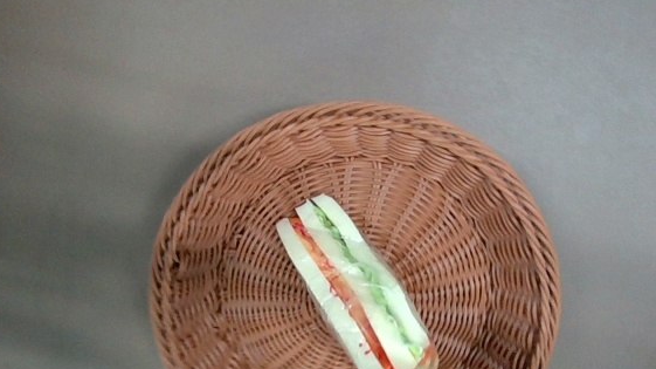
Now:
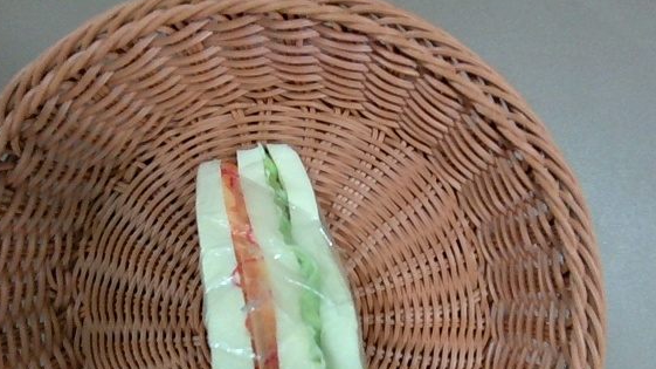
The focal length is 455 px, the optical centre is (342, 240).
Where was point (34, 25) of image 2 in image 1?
[138, 172]
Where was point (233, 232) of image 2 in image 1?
[318, 265]
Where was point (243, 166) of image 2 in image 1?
[304, 219]
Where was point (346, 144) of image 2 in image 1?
[359, 178]
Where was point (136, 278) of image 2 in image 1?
[261, 303]
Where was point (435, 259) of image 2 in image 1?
[439, 228]
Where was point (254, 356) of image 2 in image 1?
[360, 329]
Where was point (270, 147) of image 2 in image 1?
[314, 199]
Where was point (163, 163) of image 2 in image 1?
[251, 230]
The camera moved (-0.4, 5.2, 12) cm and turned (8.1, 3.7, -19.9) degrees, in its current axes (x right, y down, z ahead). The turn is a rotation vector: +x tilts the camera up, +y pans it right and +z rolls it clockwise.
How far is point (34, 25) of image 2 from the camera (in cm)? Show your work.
In image 1: (138, 172)
Lens distortion: small
Corrected for the turn = (138, 172) rotated by (-8.1, -3.7, 19.9) degrees = (132, 164)
Disparity in y = 164 − 25 = 139 px
Pixels from centre = 164 − 240 = -76 px
Depth = (focal length × move down − pixels from centre × move ahead) / disparity = (455 × 5.2 − (-76) × 12) / 139 = (2366 − (-912)) / 139 = 3278 / 139 = 23.6 cm
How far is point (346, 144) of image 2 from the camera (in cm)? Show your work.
In image 1: (359, 178)
Lens distortion: small
Corrected for the turn = (359, 178) rotated by (-8.1, -3.7, 19.9) degrees = (339, 246)
Disparity in y = 246 − 144 = 102 px
Pixels from centre = 246 − 240 = 6 px
Depth = (focal length × move down − pixels from centre × move ahead) / disparity = (455 × 5.2 − 6 × 12) / 102 = (2366 − 72) / 102 = 2294 / 102 = 22.5 cm
